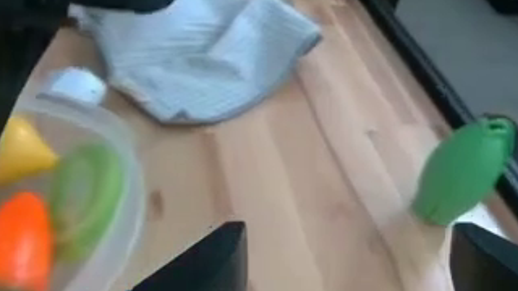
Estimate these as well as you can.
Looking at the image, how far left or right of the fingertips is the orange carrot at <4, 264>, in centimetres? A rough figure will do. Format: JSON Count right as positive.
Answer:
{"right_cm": -15}
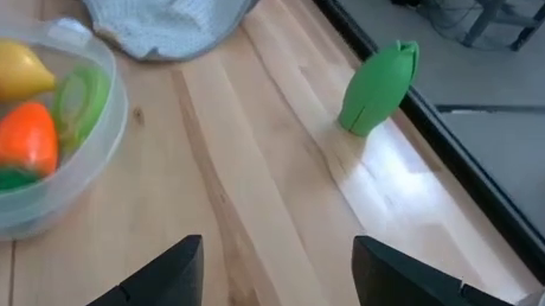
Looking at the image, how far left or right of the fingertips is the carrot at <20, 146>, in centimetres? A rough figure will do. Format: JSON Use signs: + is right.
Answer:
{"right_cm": -14}
